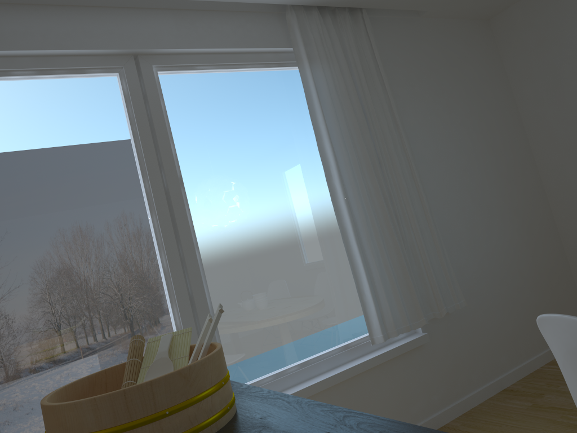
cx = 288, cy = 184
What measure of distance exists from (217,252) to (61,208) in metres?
0.80

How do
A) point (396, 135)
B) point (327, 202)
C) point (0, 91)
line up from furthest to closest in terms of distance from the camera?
1. point (396, 135)
2. point (327, 202)
3. point (0, 91)

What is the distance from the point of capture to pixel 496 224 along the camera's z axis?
369 centimetres

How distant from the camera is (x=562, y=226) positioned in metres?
4.00

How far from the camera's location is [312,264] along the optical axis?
2941 millimetres

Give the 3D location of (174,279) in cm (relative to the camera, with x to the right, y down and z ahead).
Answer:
(-57, 47, 249)

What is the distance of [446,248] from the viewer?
133 inches

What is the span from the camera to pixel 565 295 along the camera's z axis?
388 centimetres

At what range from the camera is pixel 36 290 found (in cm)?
222

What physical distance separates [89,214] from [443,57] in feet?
9.27

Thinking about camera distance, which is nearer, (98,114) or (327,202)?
(98,114)

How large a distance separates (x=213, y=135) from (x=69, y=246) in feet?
3.16

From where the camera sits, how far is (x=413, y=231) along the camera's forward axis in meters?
3.17

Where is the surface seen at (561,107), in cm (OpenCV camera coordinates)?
(211, -60, 386)

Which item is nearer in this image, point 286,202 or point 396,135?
point 286,202

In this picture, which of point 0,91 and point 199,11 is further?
point 199,11

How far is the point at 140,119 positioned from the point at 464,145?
7.75ft

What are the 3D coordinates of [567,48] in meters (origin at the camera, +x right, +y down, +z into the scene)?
(2.10, -1.03, 3.76)

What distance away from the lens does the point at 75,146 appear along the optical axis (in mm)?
2444

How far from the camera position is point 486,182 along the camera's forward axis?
12.3ft

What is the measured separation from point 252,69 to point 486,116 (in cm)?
199

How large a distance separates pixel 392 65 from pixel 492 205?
4.19ft

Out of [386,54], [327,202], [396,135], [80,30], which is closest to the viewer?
[80,30]
